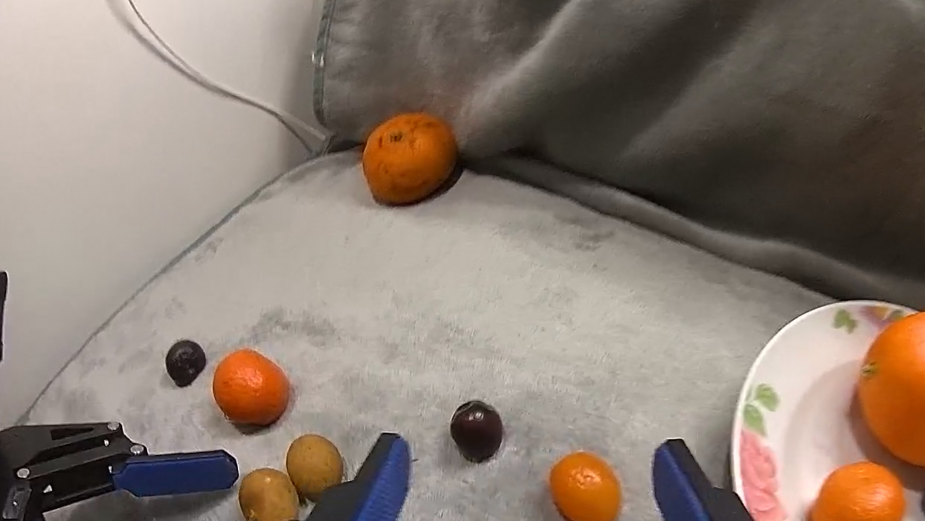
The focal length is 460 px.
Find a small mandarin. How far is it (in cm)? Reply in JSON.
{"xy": [585, 489], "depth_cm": 15.2}
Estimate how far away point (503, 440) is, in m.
0.19
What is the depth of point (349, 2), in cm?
29.4
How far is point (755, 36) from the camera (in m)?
0.17
